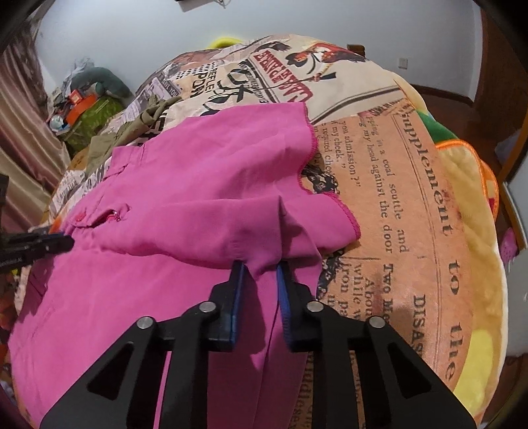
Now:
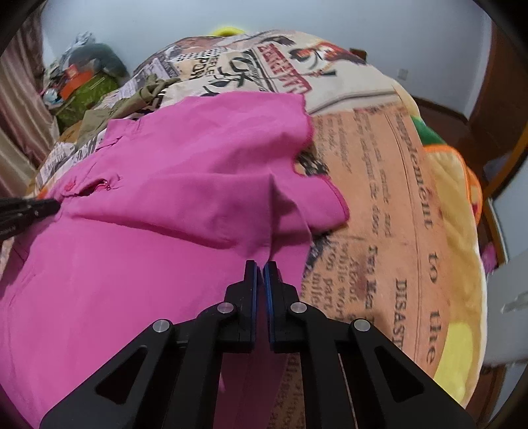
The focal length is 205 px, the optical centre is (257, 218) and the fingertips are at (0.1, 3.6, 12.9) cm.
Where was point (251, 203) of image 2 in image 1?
[259, 227]
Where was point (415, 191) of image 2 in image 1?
[430, 196]
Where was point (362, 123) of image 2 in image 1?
[368, 128]
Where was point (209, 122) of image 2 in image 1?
[211, 142]
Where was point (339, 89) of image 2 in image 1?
[341, 92]
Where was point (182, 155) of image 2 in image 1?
[188, 180]
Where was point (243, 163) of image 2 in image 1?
[248, 184]
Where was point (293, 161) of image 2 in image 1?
[299, 177]
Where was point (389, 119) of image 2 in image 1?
[395, 120]
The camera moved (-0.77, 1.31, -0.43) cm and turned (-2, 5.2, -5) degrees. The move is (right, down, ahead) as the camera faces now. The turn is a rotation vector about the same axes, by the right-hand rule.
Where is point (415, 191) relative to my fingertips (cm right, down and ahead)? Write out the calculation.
In image 1: (430, 196)
Lens distortion: too large to triangulate
Depth ≈ 13.8 cm
Right of the camera ≈ 13.8 cm
Down from the camera ≈ -2.4 cm
From the fingertips = (right, down, depth) − fingertips = (13.8, -2.4, 13.8) − (0.1, 3.6, 12.9) = (13.7, -6.0, 0.9) cm
If I closed now, would that point be between the fingertips? no
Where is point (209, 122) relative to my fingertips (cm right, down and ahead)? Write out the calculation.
In image 1: (211, 142)
Lens distortion: too large to triangulate
Depth ≈ 21.6 cm
Right of the camera ≈ -5.6 cm
Down from the camera ≈ -11.3 cm
From the fingertips = (right, down, depth) − fingertips = (-5.6, -11.3, 21.6) − (0.1, 3.6, 12.9) = (-5.7, -14.9, 8.7) cm
If I closed now, would that point be between the fingertips? no
